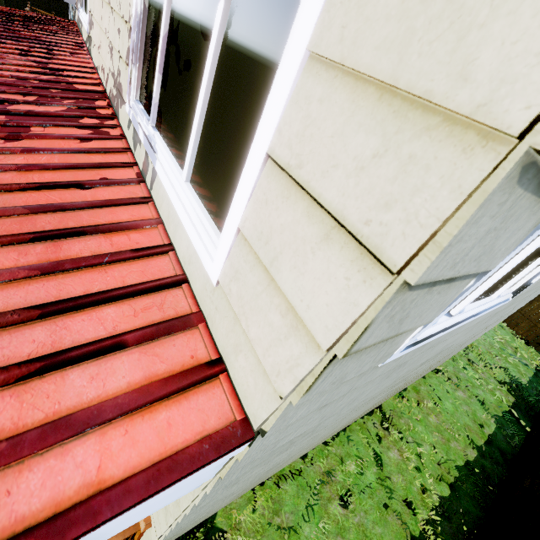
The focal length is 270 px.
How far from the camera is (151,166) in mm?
1733

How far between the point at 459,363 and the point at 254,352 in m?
10.2

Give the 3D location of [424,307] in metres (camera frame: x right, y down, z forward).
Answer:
(0.42, 0.10, 0.74)

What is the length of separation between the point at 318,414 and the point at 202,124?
145cm

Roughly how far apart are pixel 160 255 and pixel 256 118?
0.83 meters

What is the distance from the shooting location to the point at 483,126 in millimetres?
389

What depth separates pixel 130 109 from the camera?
6.76 ft

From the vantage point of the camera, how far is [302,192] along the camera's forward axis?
68cm

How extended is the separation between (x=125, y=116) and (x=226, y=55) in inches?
66.5

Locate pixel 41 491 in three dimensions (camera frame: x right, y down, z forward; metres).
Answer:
(-0.60, 0.58, 0.71)

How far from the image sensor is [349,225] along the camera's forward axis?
1.83ft

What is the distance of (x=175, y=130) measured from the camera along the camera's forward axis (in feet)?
4.89

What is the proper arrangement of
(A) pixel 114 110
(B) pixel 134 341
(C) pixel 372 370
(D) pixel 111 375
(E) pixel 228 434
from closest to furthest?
(E) pixel 228 434 → (D) pixel 111 375 → (B) pixel 134 341 → (C) pixel 372 370 → (A) pixel 114 110

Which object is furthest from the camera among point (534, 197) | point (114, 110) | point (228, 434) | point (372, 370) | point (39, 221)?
point (114, 110)

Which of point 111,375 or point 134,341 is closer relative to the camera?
point 111,375

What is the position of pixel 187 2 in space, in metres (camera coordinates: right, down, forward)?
(-0.39, -1.26, 1.27)

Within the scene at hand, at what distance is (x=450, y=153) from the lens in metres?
0.42

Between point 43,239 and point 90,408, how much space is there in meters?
0.89

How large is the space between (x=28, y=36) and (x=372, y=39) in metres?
5.69

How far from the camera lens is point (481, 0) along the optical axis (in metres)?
0.38

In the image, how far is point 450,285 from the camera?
0.72 m

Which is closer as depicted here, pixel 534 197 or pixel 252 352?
pixel 534 197

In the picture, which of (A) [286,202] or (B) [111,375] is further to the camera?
(B) [111,375]
